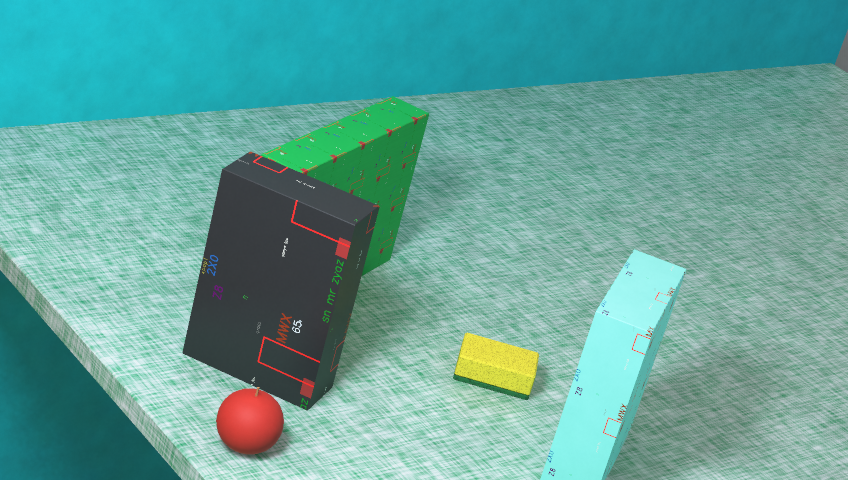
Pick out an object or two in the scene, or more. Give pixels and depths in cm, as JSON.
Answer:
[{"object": "box", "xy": [279, 279], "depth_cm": 197.6}]

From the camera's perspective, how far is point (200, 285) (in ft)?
6.623

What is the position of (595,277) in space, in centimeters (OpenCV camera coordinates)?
(22.4, 4.9, 246.3)

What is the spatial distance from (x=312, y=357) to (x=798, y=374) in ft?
2.279

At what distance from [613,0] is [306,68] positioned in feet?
1.915

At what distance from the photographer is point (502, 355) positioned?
2.158 meters

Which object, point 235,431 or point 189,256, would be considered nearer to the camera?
point 235,431

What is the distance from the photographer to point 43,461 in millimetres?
2774

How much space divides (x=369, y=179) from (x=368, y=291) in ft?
0.503

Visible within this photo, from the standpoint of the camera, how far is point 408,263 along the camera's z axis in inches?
93.35

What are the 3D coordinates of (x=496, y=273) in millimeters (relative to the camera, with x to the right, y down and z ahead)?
(92, 43, 2405)

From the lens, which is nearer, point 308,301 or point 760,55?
point 308,301

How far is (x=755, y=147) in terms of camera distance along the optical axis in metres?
2.999

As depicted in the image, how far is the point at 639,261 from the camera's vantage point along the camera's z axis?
2.027 m

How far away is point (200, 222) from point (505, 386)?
45.4 centimetres

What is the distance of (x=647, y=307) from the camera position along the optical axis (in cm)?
193.7

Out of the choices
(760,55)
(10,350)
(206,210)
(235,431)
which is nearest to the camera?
(235,431)

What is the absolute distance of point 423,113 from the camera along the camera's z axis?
89.30 inches
